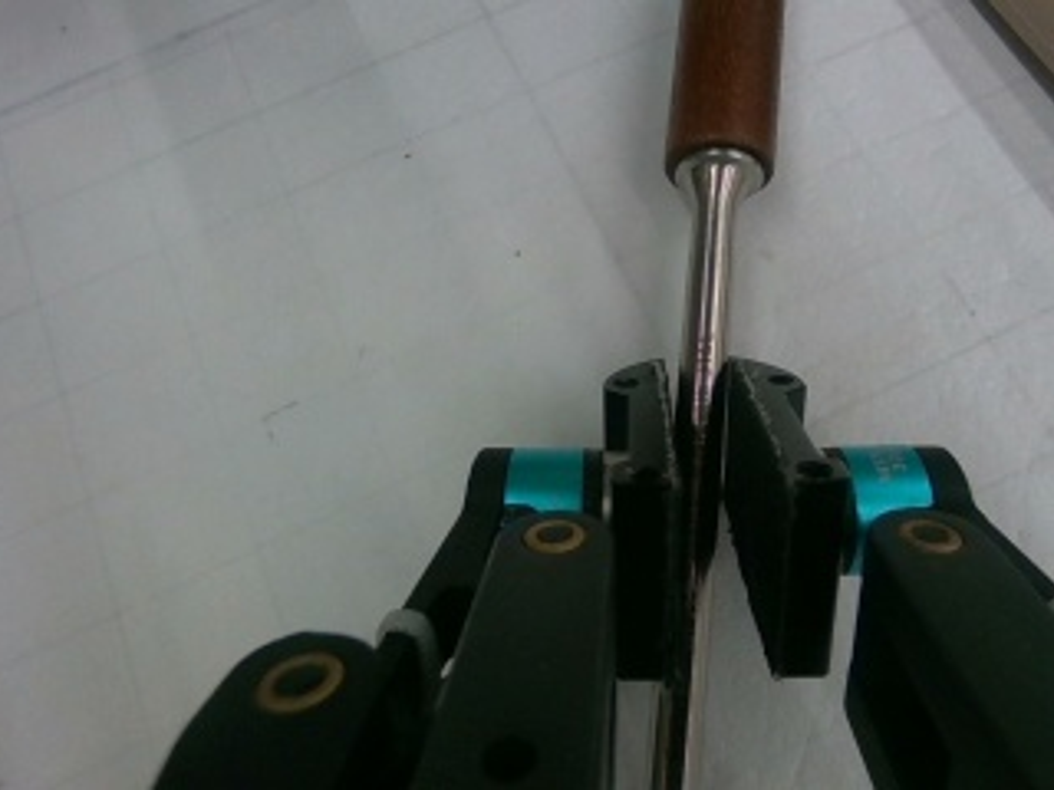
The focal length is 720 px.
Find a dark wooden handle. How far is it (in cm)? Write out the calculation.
Pixel: (732, 126)
Edges: (673, 85), (778, 91)
Size in pixels = sqrt((778 - 673)**2 + (91 - 85)**2) = 105 px
Physical size ~ 1.4 cm
Depth = focal length * physical size / size in pixels = 720 * 1.4 / 105 = 9.6 cm
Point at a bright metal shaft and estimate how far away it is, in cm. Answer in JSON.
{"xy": [716, 176], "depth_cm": 9.6}
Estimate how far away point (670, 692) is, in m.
0.090
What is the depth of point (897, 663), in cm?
6.2
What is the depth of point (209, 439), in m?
0.119
